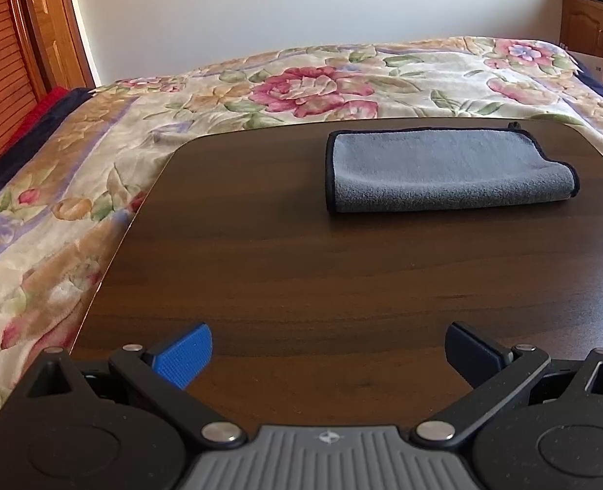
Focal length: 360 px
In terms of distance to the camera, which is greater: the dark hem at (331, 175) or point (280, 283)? the dark hem at (331, 175)
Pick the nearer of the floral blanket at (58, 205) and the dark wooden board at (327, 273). the dark wooden board
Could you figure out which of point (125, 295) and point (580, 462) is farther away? point (125, 295)
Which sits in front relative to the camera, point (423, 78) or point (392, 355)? point (392, 355)
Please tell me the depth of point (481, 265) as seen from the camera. approximately 0.297 m
